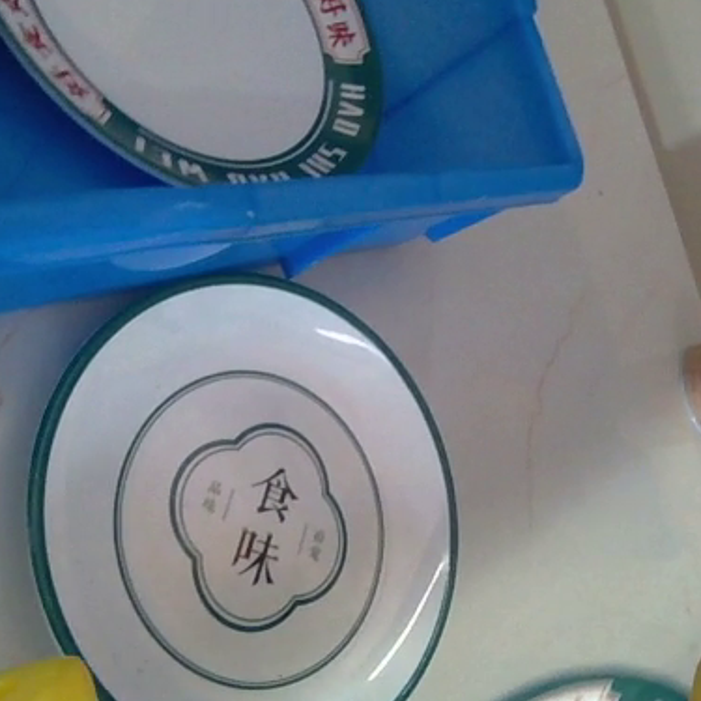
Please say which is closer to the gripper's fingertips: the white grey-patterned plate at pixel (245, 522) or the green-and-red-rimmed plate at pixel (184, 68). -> white grey-patterned plate
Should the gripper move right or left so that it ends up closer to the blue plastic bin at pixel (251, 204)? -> left
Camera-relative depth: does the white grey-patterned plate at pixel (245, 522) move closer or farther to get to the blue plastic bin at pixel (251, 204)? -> closer
